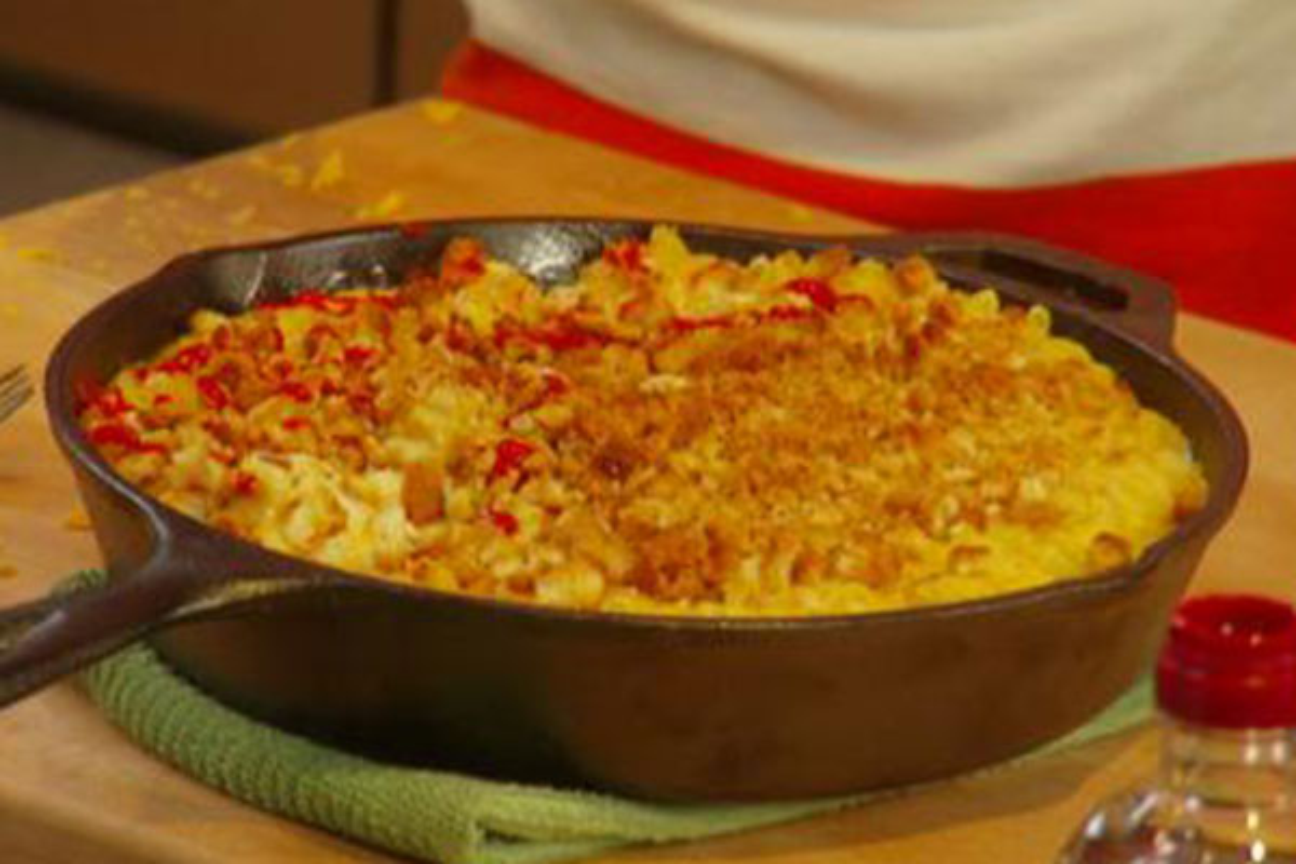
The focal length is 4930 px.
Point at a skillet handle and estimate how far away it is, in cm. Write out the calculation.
Location: (1065, 281)
Endpoints: (925, 238), (1173, 318)
Apparent span = √((1173 - 925)² + (318 - 238)²) = 261 px
Real span ≈ 7.0 cm
Distance = focal length × real span / apparent span = 4930 × 7.0 / 261 = 132.2 cm
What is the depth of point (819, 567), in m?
1.100
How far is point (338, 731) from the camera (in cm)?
109.7
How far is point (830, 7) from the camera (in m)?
1.589
